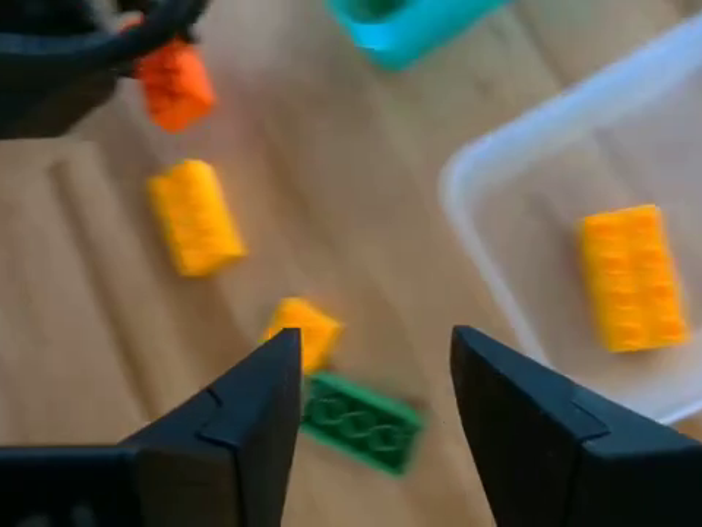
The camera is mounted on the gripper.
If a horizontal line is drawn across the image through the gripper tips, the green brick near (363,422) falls below it.
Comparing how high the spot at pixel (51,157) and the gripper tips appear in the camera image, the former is higher.
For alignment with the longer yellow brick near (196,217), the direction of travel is left.
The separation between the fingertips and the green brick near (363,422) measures 15 cm.
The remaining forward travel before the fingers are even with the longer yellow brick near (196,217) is 17 cm.
